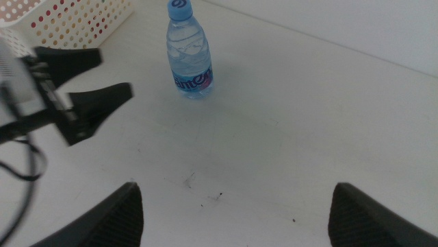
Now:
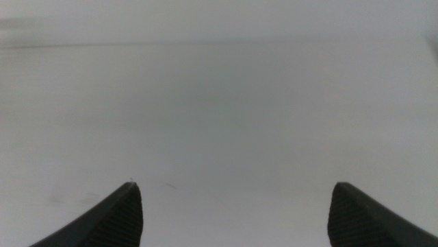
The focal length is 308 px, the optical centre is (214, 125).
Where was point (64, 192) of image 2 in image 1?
[189, 180]
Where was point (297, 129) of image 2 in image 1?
[433, 207]
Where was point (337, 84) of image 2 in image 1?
out of view
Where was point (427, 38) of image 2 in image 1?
out of view
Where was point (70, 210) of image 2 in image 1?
[192, 202]
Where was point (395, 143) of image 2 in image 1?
out of view
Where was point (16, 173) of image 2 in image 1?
[148, 140]
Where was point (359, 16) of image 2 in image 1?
out of view
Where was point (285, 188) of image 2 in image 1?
out of view
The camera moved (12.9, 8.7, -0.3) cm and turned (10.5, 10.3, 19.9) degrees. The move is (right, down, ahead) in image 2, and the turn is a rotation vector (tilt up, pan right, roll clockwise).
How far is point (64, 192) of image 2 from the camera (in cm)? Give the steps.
Match in image 1: (189, 180)
Lens distortion: small
Corrected for the turn = (189, 180) rotated by (-10.5, -10.3, -19.9) degrees = (162, 258)
Parallax in x = 162 - 64 = 98 px
Pixels from centre = 162 - 214 = -52 px
Depth = (focal length * move right - pixels from centre * move ahead) / parallax = (308 * 12.9 - (-52) * (-0.3)) / 98 = (3973.2 - 15.6) / 98 = 3957.6 / 98 = 40.4 cm
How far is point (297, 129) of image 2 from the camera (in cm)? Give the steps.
Match in image 1: (433, 207)
Lens distortion: small
Corrected for the turn = (433, 207) rotated by (-10.5, -10.3, -19.9) degrees = (388, 190)
Parallax in x = 388 - 297 = 91 px
Pixels from centre = 388 - 214 = 174 px
Depth = (focal length * move right - pixels from centre * move ahead) / parallax = (308 * 12.9 - 174 * (-0.3)) / 91 = (3973.2 - (-52.2)) / 91 = 4025.4 / 91 = 44.2 cm
